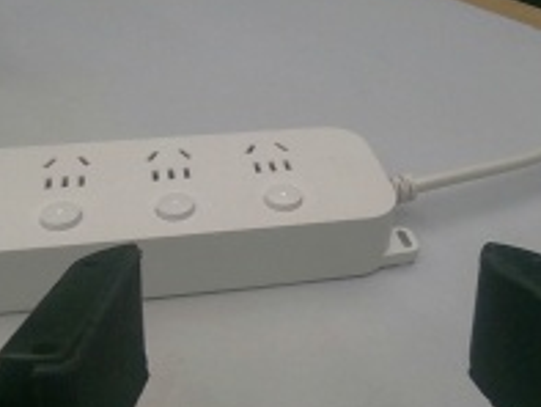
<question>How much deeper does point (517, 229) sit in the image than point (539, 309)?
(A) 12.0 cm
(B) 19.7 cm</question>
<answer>B</answer>
